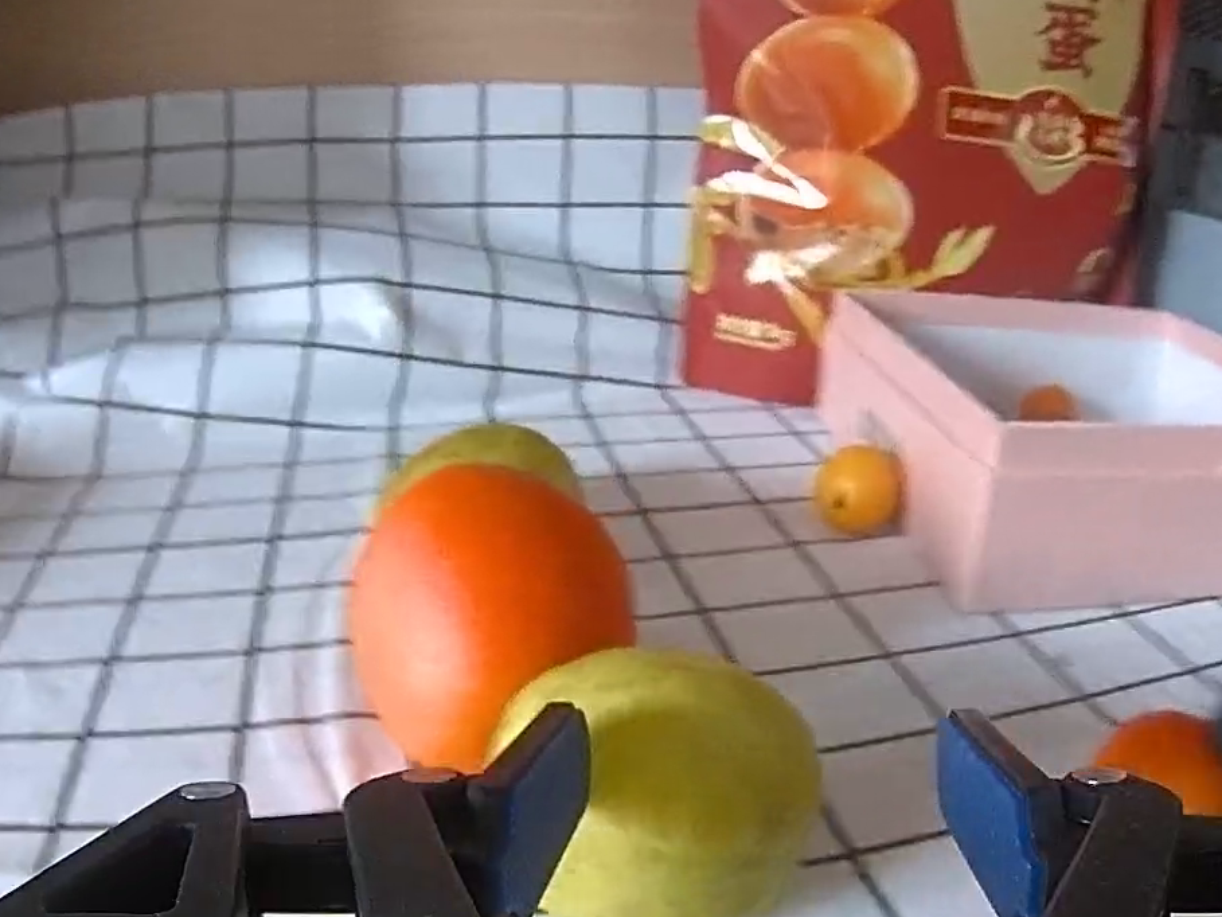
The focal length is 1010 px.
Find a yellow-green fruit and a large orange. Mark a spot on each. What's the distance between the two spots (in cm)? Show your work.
Yellow-green fruit: pixel (652, 870), depth ≈ 16.6 cm
Large orange: pixel (487, 578), depth ≈ 21.4 cm
Offset across the image ≈ 6.2 cm
Depth offset = 21.4 - 16.6 = 4.8 cm
Distance = sqrt(offset across the image^2 + depth offset^2) = sqrt(6.2^2 + 4.8^2) = 7.8 cm
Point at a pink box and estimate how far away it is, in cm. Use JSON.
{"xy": [1205, 469], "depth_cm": 33.2}
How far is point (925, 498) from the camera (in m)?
0.365
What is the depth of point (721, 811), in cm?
16.9
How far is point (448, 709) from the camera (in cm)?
20.8
